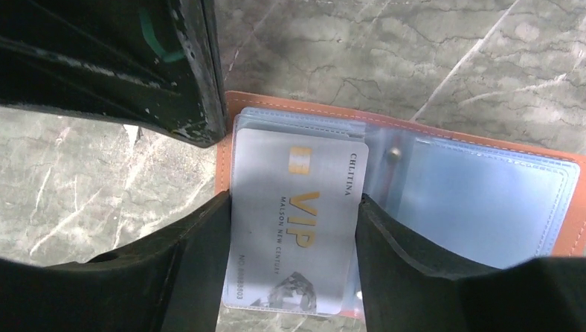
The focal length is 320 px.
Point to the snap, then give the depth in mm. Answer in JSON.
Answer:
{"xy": [390, 154], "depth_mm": 145}

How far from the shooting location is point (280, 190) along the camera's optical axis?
0.456 feet

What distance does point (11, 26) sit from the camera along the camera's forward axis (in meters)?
0.07

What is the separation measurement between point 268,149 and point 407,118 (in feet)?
0.21

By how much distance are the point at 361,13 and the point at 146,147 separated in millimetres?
114

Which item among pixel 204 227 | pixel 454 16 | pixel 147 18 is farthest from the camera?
pixel 454 16

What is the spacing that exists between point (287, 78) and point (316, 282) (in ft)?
0.31

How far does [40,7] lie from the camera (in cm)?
7.3

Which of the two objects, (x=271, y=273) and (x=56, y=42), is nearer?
(x=56, y=42)

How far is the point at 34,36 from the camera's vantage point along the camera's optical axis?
0.234ft

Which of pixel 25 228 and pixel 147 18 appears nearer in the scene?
pixel 147 18

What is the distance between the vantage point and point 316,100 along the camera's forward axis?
14.4 centimetres

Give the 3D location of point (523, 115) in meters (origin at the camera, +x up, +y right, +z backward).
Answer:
(0.023, 0.104, -0.140)

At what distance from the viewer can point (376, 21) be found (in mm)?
134

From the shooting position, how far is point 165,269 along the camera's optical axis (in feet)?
0.22

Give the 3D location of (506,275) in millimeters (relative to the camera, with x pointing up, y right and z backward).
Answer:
(-11, 21, -31)

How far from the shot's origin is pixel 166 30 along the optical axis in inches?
2.98

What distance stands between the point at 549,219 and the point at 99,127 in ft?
0.71
